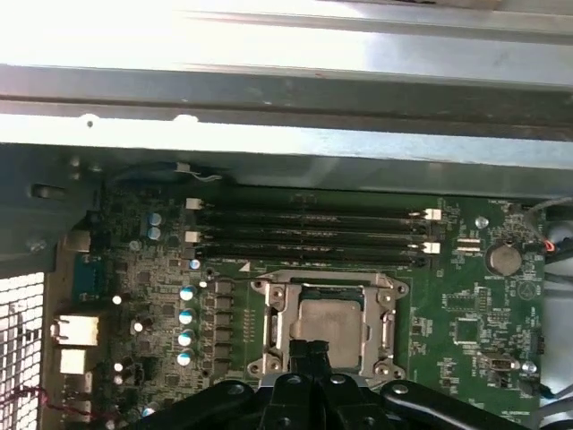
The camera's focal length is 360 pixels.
Seen from the camera, the chip at 333,324 lies at a depth of 224 millimeters.
The cover at 278,324 appears at a camera distance of 225 millimeters.
The distance from the camera to the surface at 126,234 comes out to 232 millimeters.
The depth of the surface at 414,173 is 174 millimeters.
The camera sees the surface at 75,285 at a depth of 219 millimeters.
